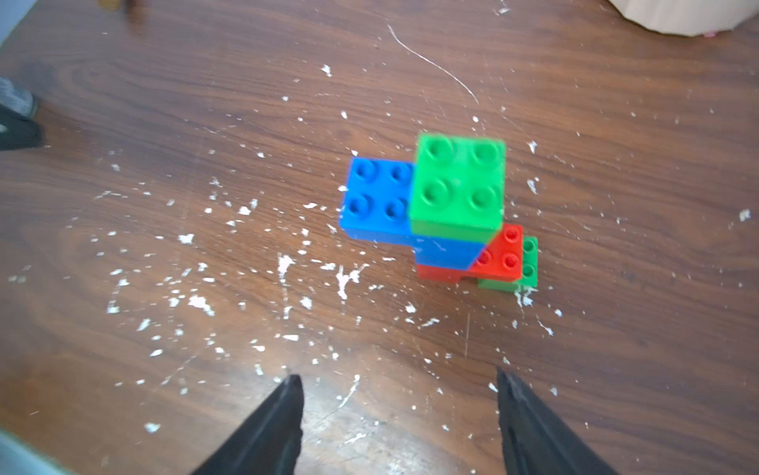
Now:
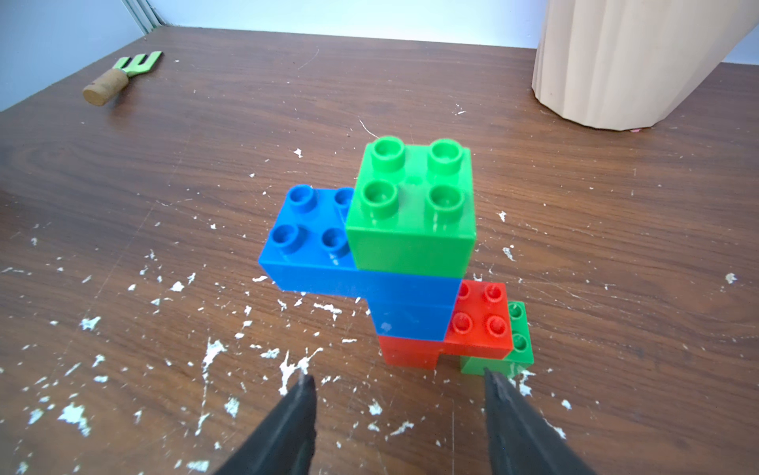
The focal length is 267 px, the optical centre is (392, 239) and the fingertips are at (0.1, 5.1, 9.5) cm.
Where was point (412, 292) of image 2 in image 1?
[447, 250]
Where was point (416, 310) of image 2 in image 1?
[448, 254]
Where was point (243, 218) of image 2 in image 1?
[285, 146]
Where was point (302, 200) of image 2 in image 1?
[366, 175]
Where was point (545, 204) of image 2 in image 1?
[579, 133]
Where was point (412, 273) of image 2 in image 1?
[450, 239]
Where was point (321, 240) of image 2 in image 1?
[385, 211]
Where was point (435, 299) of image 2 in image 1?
[464, 251]
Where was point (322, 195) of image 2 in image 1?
[381, 169]
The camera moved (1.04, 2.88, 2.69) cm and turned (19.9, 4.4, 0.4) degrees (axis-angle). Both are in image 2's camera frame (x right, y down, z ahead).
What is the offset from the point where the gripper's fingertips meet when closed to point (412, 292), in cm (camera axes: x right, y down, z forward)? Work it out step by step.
Same point in image 1: (447, 250)
Lens distortion: small
Corrected for the turn = (447, 250) rotated by (-19.9, -4.4, -0.4) degrees = (430, 347)
Parallax in y = 347 - 292 = 55 px
Pixels from centre = 347 - 239 = 108 px
Depth = (focal length × move down - pixels from centre × move ahead) / parallax = (267 × 2.88 - 108 × 2.69) / 55 = (768.96 - 290.52) / 55 = 478.44 / 55 = 8.7 cm
Right of the camera = (x - centre x) × depth / focal length = (412 - 392) × 8.7 / 267 = 0.7 cm
Down from the camera = (y - centre y) × depth / focal length = (292 - 239) × 8.7 / 267 = 1.7 cm
Offset = (right, down, depth) - fingertips = (0.7, 1.7, 8.7) - (0.1, 5.1, 9.5) = (0.6, -3.4, -0.8) cm
Would closing now pinch that exact spot? no
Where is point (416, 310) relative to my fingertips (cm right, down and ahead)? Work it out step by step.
Same point in image 1: (448, 254)
Lens distortion: small, but non-square pixels can throw off triangulation
Estimated depth ≈ 10.1 cm
Right of the camera ≈ 0.9 cm
Down from the camera ≈ 2.5 cm
Offset = (right, down, depth) - fingertips = (0.9, 2.5, 10.1) - (0.1, 5.1, 9.5) = (0.8, -2.6, 0.6) cm
Would closing now pinch that exact spot? no
